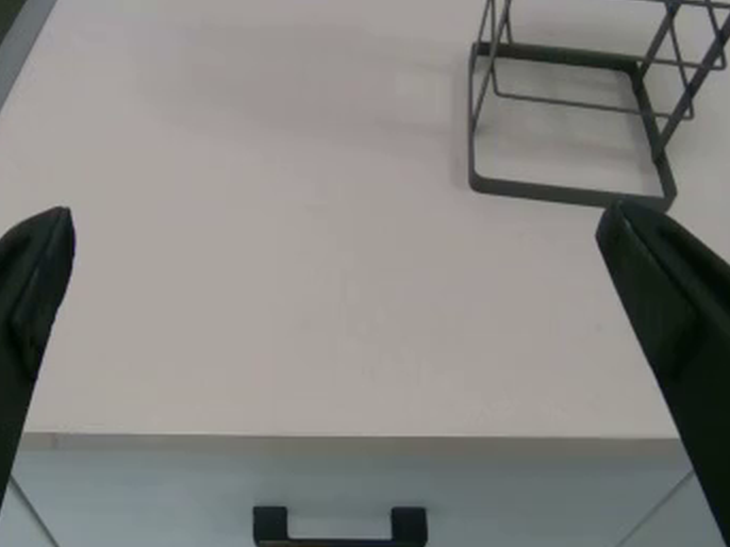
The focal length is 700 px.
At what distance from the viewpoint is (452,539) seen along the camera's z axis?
0.460 metres

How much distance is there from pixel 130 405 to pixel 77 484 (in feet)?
0.291

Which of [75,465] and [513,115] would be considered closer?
[75,465]

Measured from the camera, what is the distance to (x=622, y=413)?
0.337 m

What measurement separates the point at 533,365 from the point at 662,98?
10.39 inches

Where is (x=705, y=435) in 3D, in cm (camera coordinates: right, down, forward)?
(4.7, 2.3, 10.4)

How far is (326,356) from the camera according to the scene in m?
0.341

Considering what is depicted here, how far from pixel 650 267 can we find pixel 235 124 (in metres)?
0.372

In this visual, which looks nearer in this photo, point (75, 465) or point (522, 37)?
point (75, 465)

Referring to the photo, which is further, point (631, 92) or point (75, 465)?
point (631, 92)

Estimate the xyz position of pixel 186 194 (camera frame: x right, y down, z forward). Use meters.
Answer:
(-0.106, -0.046, 0.407)

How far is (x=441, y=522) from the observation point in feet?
1.428

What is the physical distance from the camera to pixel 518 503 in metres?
0.416

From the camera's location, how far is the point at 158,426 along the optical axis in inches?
12.15

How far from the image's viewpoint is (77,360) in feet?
1.071

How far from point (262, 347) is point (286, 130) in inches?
6.73

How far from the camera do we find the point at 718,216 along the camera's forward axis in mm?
432

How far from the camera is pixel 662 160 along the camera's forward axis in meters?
0.452

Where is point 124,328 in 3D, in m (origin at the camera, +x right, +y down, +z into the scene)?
(-0.120, 0.028, 0.341)

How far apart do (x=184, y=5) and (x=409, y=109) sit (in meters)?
0.215

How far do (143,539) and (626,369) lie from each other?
30.7 cm
